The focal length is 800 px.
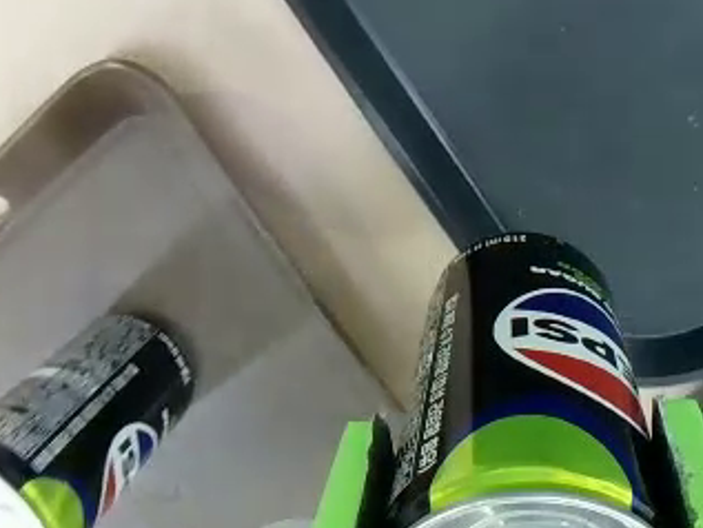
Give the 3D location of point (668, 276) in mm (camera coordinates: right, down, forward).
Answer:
(110, 5, 266)

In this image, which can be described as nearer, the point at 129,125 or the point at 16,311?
the point at 129,125

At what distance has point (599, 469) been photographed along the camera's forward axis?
0.113 metres

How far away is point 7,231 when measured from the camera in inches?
12.87

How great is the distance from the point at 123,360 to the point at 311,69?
0.124 meters

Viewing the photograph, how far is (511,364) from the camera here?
13.6 centimetres

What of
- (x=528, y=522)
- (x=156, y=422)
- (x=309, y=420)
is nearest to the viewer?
(x=528, y=522)

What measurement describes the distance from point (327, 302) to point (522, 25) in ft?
0.407

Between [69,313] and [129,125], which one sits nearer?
[129,125]

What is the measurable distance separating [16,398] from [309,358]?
0.113 m

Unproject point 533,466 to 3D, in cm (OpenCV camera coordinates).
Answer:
(2.6, 3.0, 11.2)

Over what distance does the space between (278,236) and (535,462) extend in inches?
7.77

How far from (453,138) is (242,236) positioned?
0.087 metres

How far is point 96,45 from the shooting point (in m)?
0.294

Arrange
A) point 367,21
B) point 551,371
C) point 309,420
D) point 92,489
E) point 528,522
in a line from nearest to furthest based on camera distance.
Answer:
point 528,522, point 551,371, point 92,489, point 367,21, point 309,420

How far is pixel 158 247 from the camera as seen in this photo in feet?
1.015

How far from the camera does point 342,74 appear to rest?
26.1cm

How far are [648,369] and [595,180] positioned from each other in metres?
0.073

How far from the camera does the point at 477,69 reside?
258 mm

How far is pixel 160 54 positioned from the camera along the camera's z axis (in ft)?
0.943

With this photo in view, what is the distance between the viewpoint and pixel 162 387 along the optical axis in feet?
0.966

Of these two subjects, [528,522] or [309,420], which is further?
[309,420]

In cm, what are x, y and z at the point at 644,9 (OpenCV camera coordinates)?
(9.3, -8.2, 23.8)
